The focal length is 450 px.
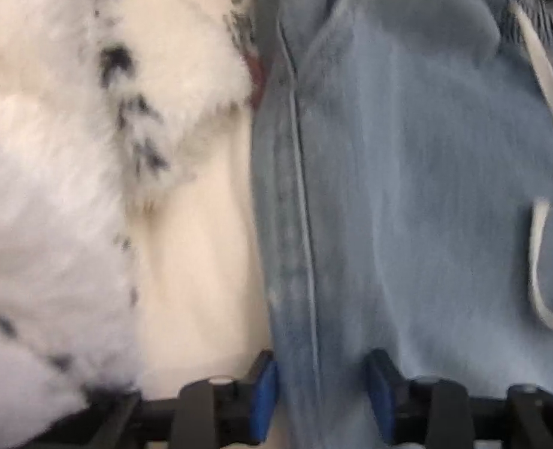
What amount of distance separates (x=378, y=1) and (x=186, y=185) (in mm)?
132

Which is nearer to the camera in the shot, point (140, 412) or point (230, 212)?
point (140, 412)

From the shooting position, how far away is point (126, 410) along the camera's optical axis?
0.082 metres

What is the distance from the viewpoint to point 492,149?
0.230 meters

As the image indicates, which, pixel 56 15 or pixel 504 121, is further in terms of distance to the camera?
pixel 504 121

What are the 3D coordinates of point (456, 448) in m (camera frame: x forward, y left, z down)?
(0.064, -0.030, 0.038)

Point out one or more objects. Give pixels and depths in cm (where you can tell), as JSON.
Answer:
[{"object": "light-blue jeans", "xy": [476, 194]}, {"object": "cream blanket", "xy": [200, 278], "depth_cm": 18.1}]

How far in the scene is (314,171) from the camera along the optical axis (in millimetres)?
172

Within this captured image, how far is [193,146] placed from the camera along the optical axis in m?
0.189

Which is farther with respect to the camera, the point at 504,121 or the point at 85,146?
the point at 504,121

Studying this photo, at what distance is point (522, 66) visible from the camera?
10.18 inches

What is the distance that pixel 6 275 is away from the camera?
89mm

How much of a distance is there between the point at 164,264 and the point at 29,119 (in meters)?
0.084

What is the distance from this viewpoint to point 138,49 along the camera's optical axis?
0.171m

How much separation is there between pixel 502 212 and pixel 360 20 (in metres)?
0.129

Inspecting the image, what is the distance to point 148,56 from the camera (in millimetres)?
172

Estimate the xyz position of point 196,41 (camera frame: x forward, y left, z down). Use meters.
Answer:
(0.188, 0.038, -0.083)
